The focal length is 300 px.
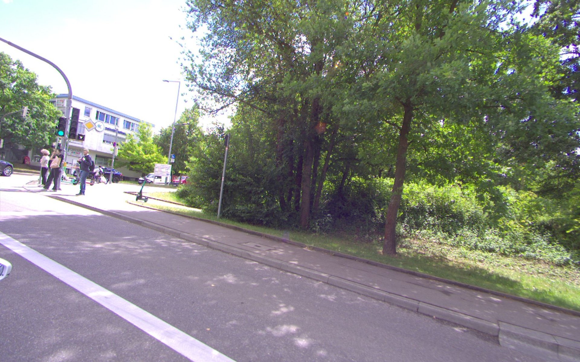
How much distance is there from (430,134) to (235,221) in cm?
741

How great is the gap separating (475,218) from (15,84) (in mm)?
43881

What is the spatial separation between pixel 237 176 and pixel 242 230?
10.8 ft

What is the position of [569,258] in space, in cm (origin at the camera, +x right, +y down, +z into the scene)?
(838, 203, 898)

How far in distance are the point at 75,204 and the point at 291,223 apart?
7.55 metres

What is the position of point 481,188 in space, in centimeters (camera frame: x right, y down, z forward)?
(512, -2, 800)

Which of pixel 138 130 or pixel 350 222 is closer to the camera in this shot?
pixel 350 222

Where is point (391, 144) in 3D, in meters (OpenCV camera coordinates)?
(3.56, -1.52, 10.65)

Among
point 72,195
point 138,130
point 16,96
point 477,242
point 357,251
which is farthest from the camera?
point 138,130

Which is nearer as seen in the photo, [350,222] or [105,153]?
[350,222]

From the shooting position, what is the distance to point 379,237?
37.7ft

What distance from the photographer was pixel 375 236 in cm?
1155

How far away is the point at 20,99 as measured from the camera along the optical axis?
32591mm

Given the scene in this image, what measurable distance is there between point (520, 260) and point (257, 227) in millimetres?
8604

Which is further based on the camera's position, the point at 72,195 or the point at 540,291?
the point at 72,195

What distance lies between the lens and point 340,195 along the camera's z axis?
14211 mm

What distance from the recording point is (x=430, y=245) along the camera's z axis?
10.6 meters

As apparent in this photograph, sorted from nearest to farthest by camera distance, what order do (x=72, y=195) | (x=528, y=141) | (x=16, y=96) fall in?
(x=528, y=141)
(x=72, y=195)
(x=16, y=96)

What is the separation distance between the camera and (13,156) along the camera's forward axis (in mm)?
45253

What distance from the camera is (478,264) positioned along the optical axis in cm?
926

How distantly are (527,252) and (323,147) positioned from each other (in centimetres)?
744

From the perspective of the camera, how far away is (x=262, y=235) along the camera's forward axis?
8.44 meters

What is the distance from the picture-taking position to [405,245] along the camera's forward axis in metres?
10.8
